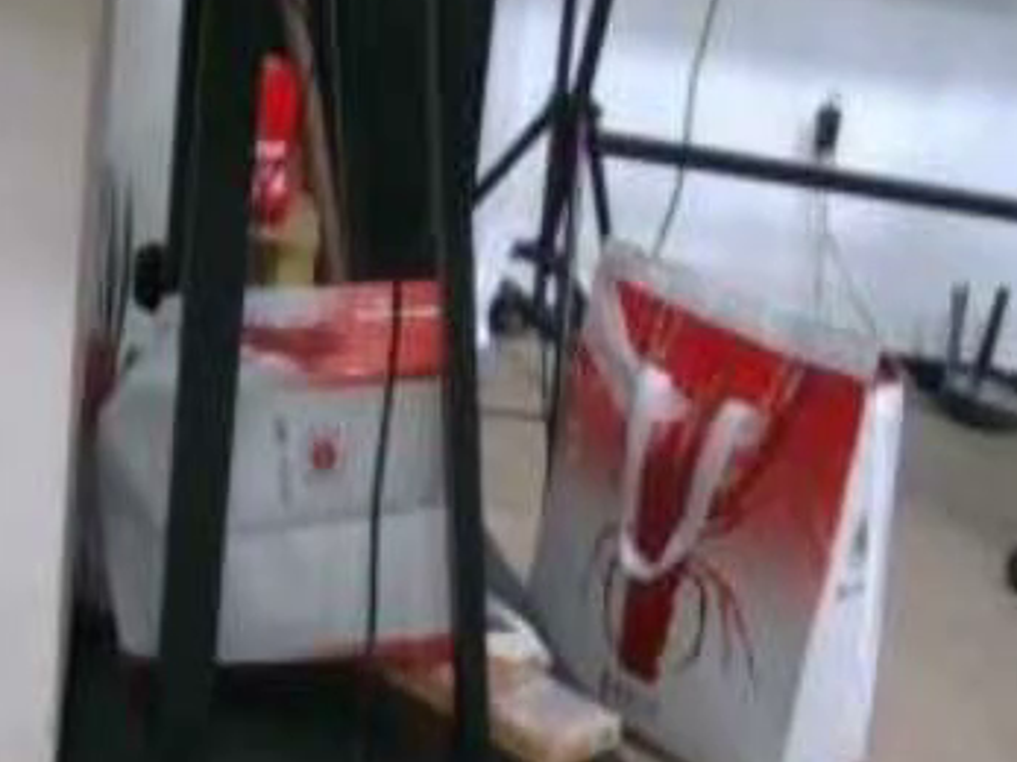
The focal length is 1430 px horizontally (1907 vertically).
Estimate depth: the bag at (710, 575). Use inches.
47.7 in.
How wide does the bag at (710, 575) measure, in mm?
About 298 mm across.
